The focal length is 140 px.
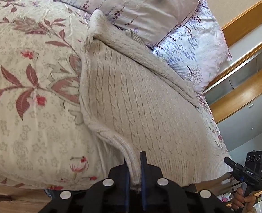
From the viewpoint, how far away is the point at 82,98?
148mm

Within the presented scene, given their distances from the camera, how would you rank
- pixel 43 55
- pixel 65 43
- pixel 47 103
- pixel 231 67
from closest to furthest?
pixel 47 103
pixel 43 55
pixel 65 43
pixel 231 67

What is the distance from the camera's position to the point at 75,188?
116mm

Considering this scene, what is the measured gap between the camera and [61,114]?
13.4 centimetres

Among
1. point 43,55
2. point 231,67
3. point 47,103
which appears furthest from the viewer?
point 231,67

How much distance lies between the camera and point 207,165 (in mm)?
290

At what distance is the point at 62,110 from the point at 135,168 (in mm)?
98

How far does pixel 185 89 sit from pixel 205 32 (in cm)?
33.3

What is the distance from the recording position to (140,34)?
1.509 feet

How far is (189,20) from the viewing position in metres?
0.491

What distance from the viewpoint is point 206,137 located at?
389mm

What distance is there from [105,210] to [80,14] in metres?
0.416

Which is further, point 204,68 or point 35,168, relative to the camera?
point 204,68

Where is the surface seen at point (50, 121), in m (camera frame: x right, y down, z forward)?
(-0.080, 0.013, 0.119)

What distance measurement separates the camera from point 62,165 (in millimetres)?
104

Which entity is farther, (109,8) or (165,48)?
(165,48)

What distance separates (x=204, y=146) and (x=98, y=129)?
32.1 centimetres

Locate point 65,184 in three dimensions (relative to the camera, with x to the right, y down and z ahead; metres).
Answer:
(-0.065, 0.074, 0.109)

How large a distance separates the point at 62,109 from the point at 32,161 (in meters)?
0.065

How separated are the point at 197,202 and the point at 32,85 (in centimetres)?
17.9

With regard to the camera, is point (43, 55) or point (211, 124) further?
point (211, 124)

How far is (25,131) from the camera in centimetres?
9.6

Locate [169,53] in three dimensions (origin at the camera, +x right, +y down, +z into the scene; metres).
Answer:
(0.155, -0.226, 0.531)
